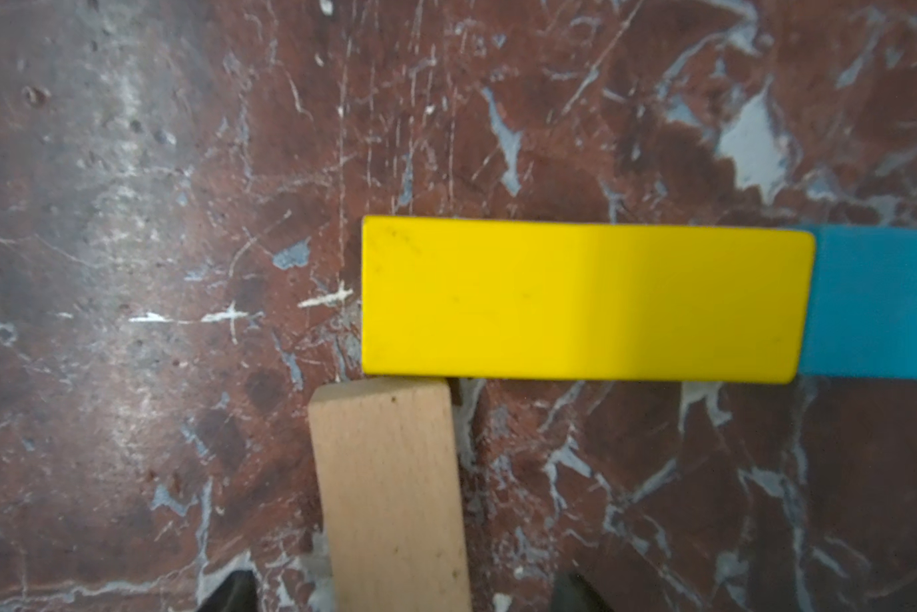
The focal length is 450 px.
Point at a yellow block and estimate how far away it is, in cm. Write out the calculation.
Position in the image: (488, 299)
Endpoints: (362, 295), (805, 307)
Size in pixels = sqrt((805 - 362)**2 + (307 - 295)**2) = 443 px
Physical size ~ 9.1 cm
Depth = focal length * physical size / size in pixels = 450 * 9.1 / 443 = 9.2 cm
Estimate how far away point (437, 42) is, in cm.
9.7
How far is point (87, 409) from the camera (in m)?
0.107
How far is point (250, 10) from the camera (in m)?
0.095
